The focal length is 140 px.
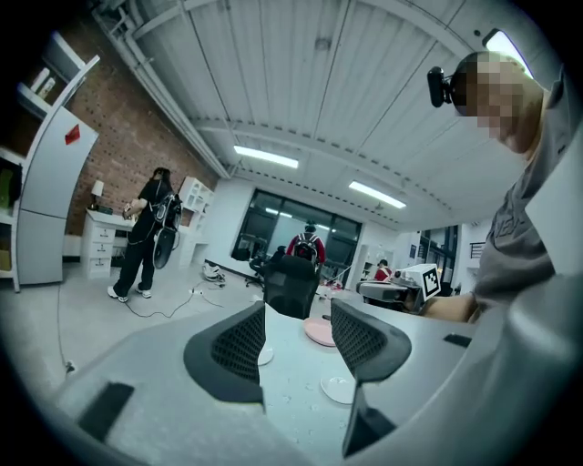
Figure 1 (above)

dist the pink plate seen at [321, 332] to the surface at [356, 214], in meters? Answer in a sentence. The vector from the pink plate seen at [321, 332] to the surface at [356, 214] has a length of 3.94 metres.
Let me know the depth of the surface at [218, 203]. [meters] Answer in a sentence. The surface at [218, 203] appears at a camera distance of 3.65 metres.
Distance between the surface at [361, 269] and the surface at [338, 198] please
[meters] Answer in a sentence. The actual distance between the surface at [361, 269] and the surface at [338, 198] is close to 2.13 metres.
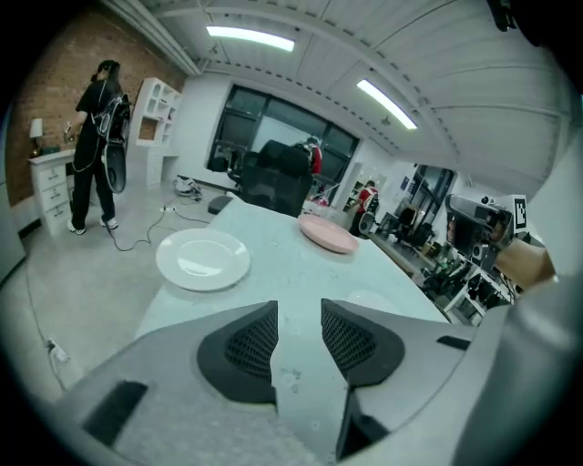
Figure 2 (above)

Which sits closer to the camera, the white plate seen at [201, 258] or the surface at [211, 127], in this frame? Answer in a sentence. Comparing how far the white plate seen at [201, 258] and the surface at [211, 127] are from the camera, the nearer is the white plate seen at [201, 258].
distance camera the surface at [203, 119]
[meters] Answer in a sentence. Measured from the camera, the surface at [203, 119] is 2.20 metres away.
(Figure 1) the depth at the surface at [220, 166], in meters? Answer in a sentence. The surface at [220, 166] sits 3.00 metres from the camera.
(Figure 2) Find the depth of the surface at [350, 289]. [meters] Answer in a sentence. Judging by eye, the surface at [350, 289] is 0.29 metres from the camera.
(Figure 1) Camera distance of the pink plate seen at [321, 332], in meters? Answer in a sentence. The estimated depth of the pink plate seen at [321, 332] from the camera is 0.65 metres.
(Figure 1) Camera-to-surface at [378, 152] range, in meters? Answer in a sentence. In camera coordinates, the surface at [378, 152] has a depth of 1.79 metres.
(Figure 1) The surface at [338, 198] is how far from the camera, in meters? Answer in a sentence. Along the camera's viewing axis, the surface at [338, 198] is 3.93 metres out.
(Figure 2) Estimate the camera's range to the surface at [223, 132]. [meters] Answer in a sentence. Judging by eye, the surface at [223, 132] is 2.73 metres from the camera.
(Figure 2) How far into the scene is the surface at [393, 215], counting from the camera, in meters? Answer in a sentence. The camera sees the surface at [393, 215] at a depth of 4.14 metres.
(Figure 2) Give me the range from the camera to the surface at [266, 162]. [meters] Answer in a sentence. The surface at [266, 162] lies at roughly 0.83 metres from the camera.
